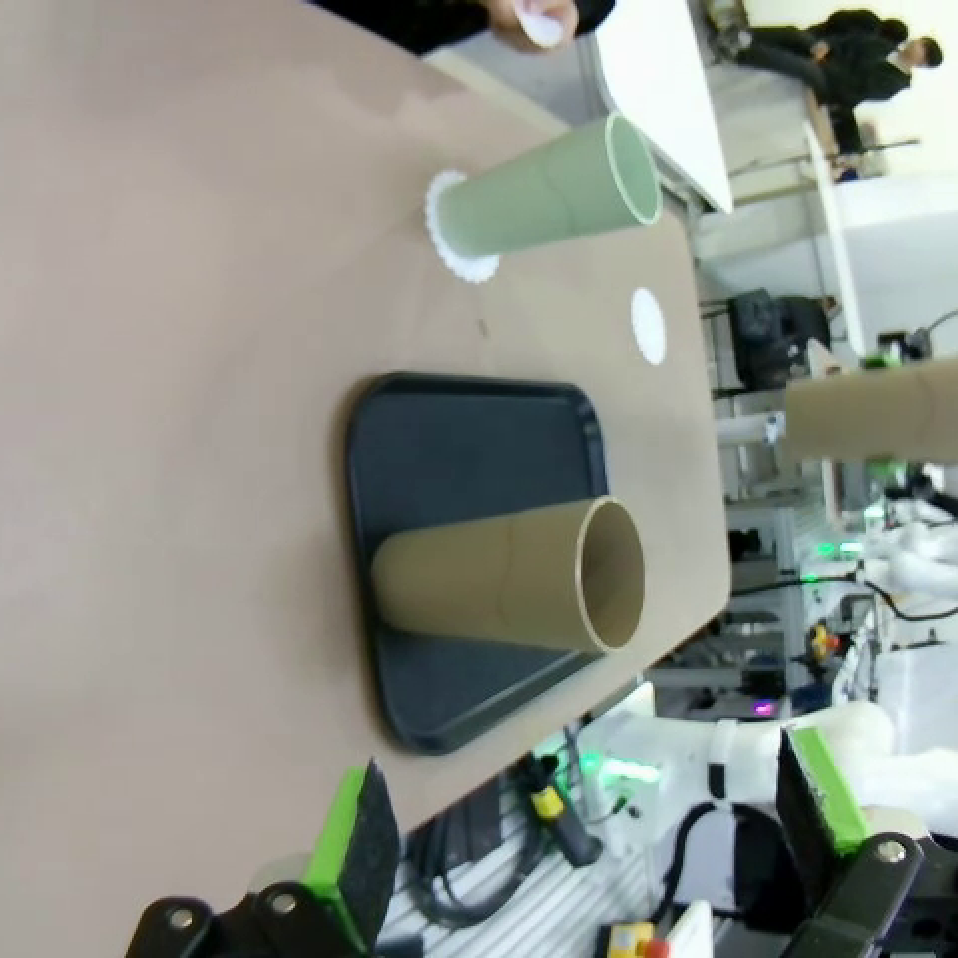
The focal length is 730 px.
[request] Would a person facing the camera need to reach to their right to get the white coaster located at (647, 314)?
[reply] no
[request] Treating the picture as a map oriented with north at the top, which is further south: the tan cup located at (549, 577) or the green cup located at (589, 180)?
[reply] the tan cup
